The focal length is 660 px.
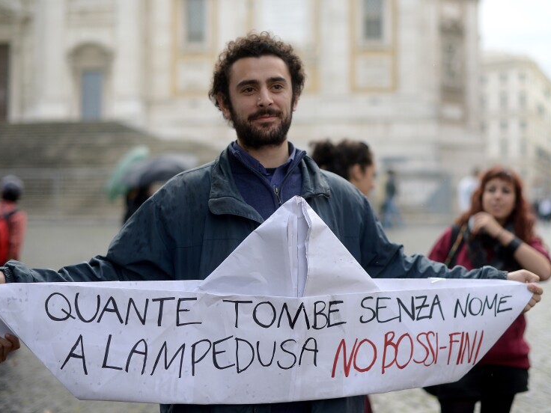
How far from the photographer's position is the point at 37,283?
2268mm

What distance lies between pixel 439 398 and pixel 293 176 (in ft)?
4.47

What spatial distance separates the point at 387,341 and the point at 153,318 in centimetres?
87

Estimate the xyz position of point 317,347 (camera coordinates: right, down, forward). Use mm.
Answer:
(148, 501, 2343)

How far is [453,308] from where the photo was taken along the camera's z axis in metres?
2.65

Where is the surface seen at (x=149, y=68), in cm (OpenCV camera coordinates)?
(-557, -611, 2935)

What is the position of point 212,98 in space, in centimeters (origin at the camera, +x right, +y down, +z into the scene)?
(-26, -45, 273)

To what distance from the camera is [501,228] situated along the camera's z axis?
330 cm

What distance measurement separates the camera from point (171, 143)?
24.9 meters

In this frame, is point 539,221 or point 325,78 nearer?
point 325,78

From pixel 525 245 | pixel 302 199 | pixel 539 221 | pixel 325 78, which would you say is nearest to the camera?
pixel 302 199

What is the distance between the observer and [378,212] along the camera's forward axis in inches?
867

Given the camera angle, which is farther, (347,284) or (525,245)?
(525,245)

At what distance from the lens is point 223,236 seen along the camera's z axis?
2250 mm

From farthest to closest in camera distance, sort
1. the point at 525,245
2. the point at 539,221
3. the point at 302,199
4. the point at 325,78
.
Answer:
the point at 539,221, the point at 325,78, the point at 525,245, the point at 302,199

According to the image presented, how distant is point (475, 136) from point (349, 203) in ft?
95.6

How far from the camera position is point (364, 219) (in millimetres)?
2519

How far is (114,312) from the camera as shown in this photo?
233 cm

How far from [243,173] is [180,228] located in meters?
0.31

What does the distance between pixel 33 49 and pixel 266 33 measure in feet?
100

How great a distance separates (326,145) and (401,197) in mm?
20945

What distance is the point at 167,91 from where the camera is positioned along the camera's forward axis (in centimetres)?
2895

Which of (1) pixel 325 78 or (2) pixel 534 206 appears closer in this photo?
(1) pixel 325 78
